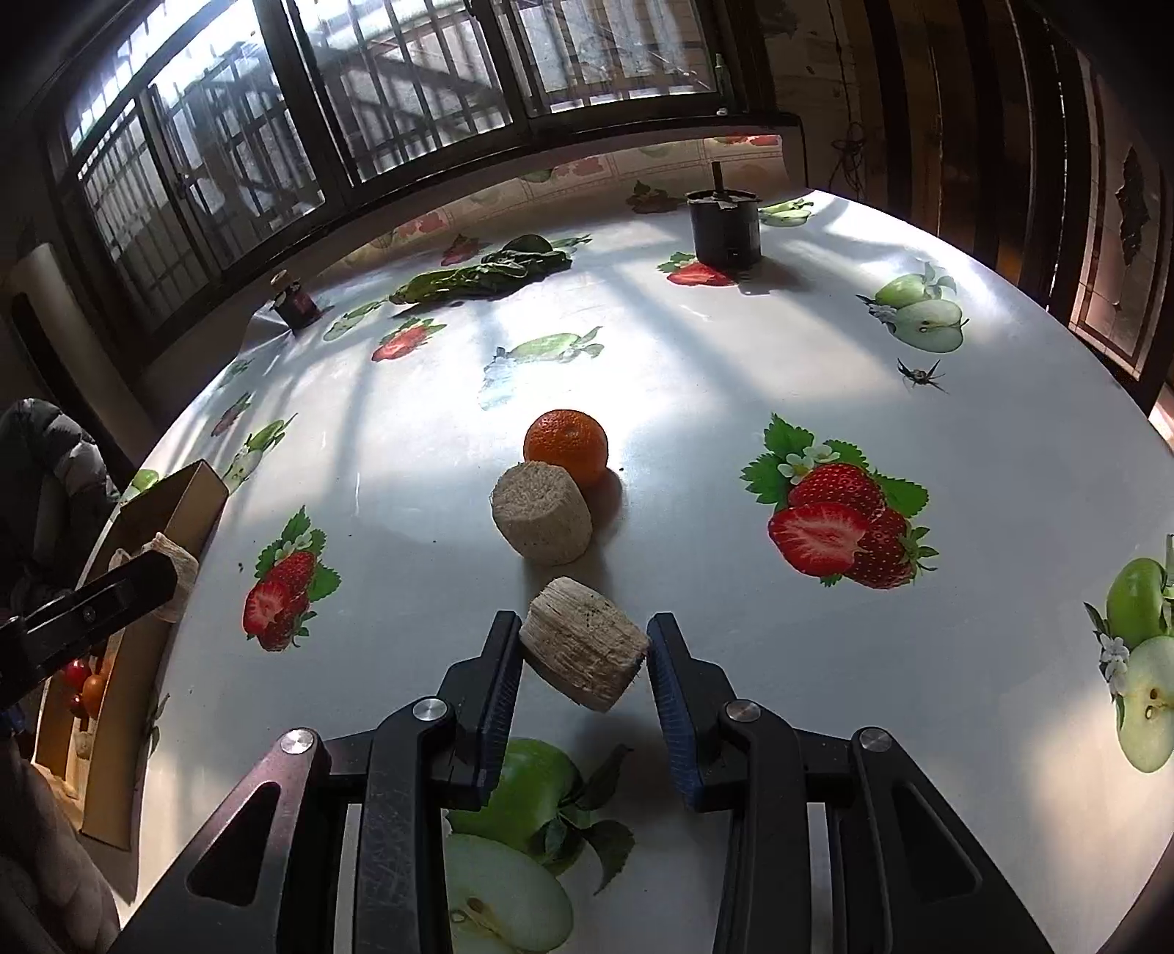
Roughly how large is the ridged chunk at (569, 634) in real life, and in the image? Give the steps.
Actual span ≈ 3.2 cm
Edges: (530, 604), (631, 682)
Span in pixels = sqrt((631 - 530)^2 + (682 - 604)^2) = 128 px
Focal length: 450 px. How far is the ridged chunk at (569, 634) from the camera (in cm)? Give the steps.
Distance = focal length * actual span / span in pixels = 450 * 3.2 / 128 = 11.2 cm
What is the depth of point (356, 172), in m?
1.01
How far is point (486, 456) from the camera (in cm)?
22.3
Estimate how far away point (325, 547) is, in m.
0.21
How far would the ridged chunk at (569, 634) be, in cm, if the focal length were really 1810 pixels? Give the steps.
Distance = focal length * actual span / span in pixels = 1810 * 3.2 / 128 = 45.2 cm
